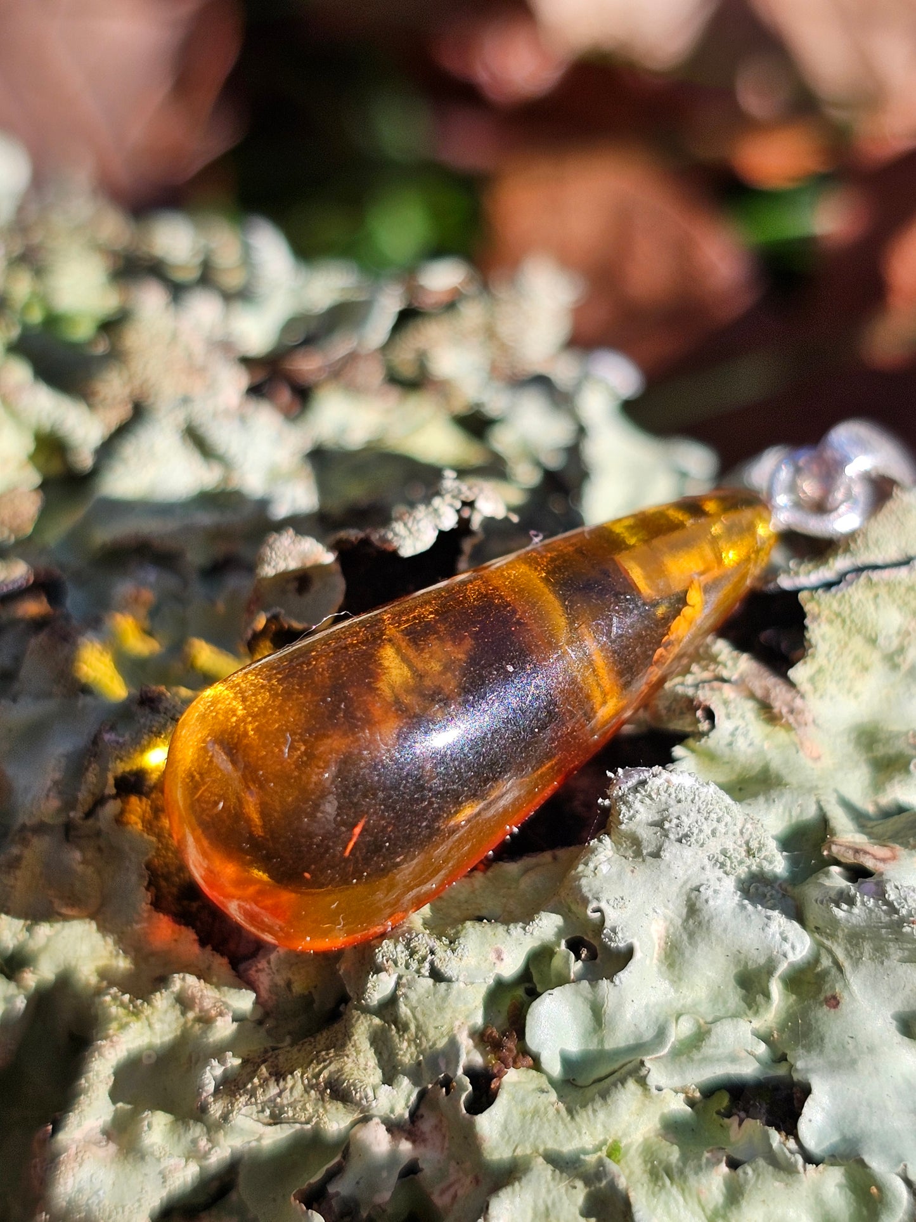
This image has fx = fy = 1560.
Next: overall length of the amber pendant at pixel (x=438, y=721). Approx. 24mm.
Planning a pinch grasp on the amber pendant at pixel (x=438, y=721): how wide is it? Approx. 9mm.
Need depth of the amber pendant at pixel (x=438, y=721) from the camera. Approx. 55mm.
